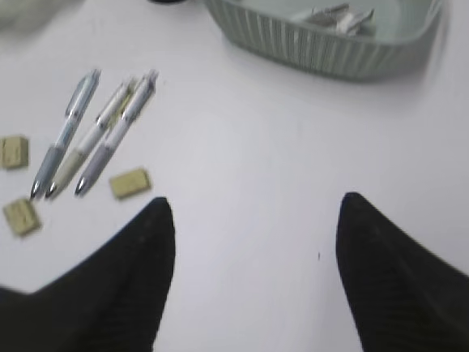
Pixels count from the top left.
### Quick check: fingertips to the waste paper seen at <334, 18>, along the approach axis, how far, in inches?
Looks like 11.9 in.

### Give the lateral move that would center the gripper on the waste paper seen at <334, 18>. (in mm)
Something like 81 mm right.

